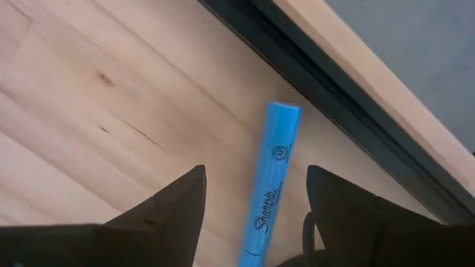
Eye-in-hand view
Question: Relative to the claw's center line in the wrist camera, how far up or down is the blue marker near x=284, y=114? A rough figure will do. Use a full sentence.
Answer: Seen from the wrist camera, the blue marker sits off the gripper axis vertically, at 22mm up.

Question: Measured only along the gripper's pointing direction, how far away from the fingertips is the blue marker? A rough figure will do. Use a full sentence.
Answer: The approach depth from the fingertips to the blue marker is about 23mm.

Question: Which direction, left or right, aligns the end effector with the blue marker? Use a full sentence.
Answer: Compared with the jaws, the blue marker is off to the right.

